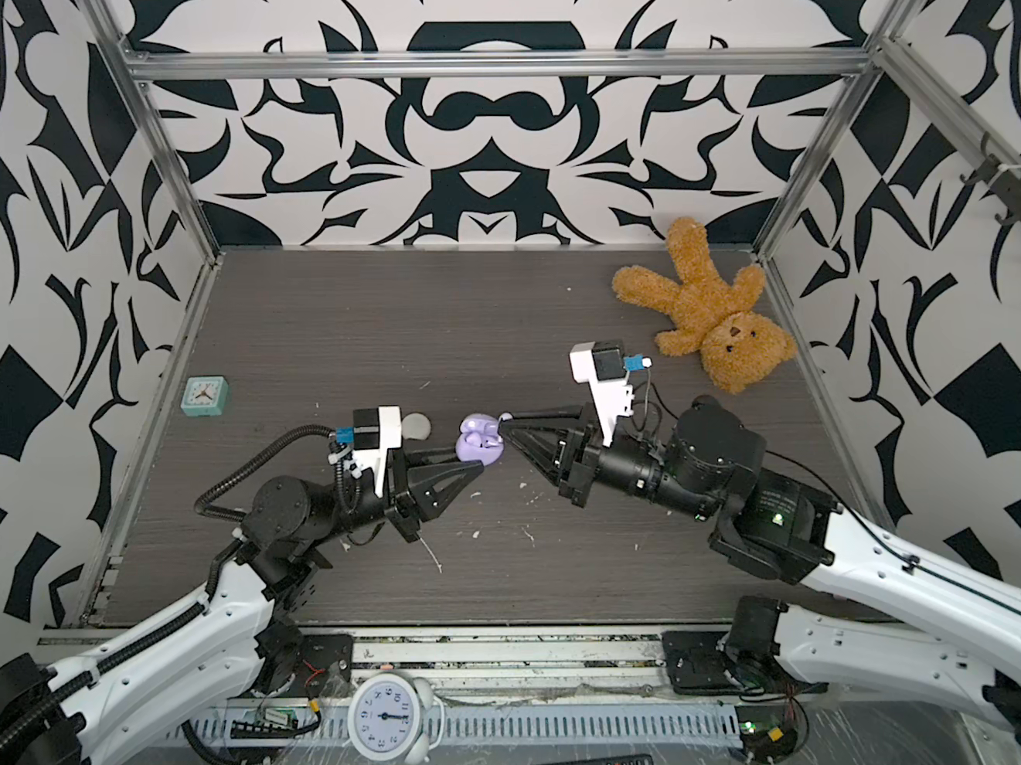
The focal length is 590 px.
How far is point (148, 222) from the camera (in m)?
1.062
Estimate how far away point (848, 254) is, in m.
1.027
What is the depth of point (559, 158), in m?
1.123
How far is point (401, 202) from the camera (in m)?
1.191
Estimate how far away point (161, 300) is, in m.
1.123
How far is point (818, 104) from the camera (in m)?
1.028
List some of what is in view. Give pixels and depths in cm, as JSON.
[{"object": "small teal square clock", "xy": [207, 395], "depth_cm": 99.0}, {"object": "white round alarm clock", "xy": [391, 715], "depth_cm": 69.7}, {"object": "white slotted cable duct", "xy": [462, 723], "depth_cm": 72.0}, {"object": "green circuit board", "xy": [768, 733], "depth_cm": 71.6}, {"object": "brown teddy bear", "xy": [741, 349], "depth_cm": 98.1}]
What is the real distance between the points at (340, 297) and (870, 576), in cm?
96.3
